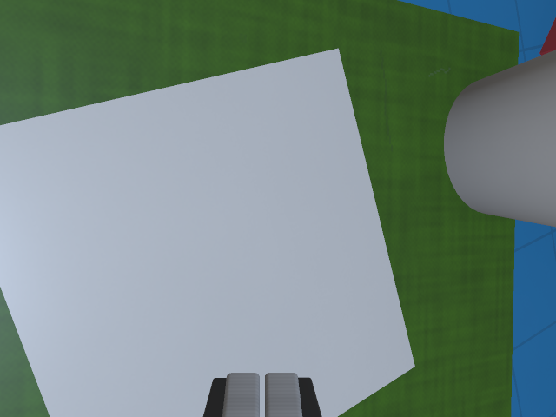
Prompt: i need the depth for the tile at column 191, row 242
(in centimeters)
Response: Close to 12.7 cm.

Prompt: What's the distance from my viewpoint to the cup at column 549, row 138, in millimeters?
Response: 146 mm.

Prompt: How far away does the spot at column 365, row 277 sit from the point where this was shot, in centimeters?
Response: Its depth is about 15.6 cm.

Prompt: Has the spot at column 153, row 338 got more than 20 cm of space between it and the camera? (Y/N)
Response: N

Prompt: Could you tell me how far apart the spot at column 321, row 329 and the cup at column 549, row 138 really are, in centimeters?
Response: I'd say 8.3 cm.

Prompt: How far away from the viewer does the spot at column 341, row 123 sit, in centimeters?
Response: About 15.0 cm from the camera.

